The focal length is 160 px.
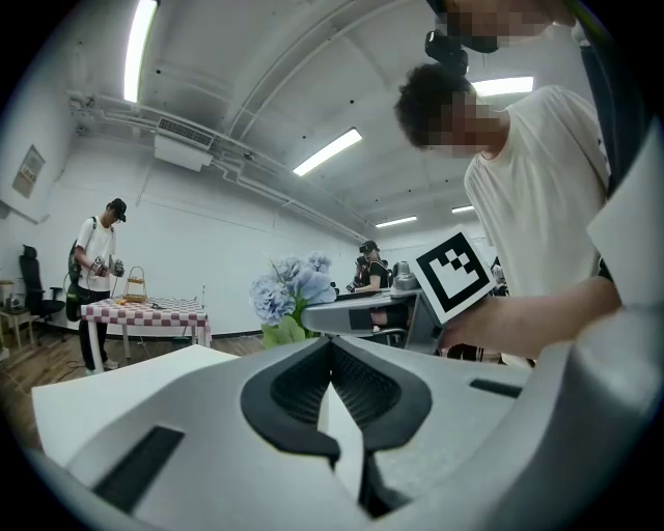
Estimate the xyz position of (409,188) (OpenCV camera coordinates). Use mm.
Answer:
(2154, -2052, 3781)

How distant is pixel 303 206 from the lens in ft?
10.41

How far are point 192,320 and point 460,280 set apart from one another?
144.2 centimetres

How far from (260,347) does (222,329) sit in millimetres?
803

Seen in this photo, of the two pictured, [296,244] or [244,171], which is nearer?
[244,171]

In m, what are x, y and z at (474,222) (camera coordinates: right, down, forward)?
(4.181, -1.180, 3.515)

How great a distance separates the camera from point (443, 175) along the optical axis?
10.034 feet

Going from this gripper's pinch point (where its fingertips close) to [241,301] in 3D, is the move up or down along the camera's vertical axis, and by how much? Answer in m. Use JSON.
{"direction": "down", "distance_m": 0.661}

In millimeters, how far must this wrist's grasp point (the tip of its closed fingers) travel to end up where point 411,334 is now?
60

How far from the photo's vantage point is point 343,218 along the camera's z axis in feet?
16.28

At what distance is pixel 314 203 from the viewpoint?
4.07 metres

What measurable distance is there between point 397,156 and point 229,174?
324.1 centimetres

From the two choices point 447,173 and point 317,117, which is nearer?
point 317,117

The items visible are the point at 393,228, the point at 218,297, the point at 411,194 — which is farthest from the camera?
the point at 393,228

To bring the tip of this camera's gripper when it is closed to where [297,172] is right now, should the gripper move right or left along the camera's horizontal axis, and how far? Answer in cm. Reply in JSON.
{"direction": "left", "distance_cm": 52.6}

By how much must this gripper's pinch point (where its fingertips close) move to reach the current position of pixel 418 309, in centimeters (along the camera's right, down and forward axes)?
(6.3, -1.6, 0.3)

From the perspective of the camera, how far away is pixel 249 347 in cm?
217.6

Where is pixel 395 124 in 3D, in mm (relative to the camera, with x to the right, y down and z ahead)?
(1088, -2308, 1990)

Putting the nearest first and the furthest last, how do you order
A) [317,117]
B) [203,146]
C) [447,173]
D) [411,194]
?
[203,146]
[317,117]
[447,173]
[411,194]

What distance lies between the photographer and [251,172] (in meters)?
2.70

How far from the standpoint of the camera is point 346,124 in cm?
208.0

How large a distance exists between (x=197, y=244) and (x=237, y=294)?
3.625ft

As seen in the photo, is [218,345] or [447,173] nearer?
[218,345]

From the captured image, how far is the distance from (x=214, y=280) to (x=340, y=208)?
400.4 centimetres

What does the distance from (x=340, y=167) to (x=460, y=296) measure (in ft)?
12.34

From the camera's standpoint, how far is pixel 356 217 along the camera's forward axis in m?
5.09

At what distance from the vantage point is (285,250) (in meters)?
3.44
